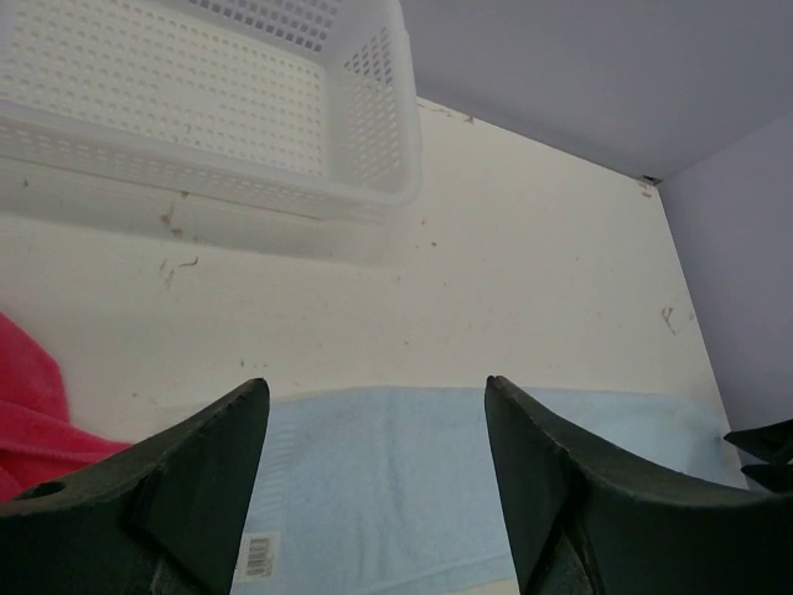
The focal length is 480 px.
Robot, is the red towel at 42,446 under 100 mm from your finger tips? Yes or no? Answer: no
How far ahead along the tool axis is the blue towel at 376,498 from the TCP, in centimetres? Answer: 6.4
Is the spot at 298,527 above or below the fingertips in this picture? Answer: below
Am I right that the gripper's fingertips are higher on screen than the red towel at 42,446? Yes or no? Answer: yes
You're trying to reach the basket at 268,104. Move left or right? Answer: left
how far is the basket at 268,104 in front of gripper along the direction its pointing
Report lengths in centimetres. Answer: 38.2
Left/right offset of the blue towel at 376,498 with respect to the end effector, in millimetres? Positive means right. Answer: -15
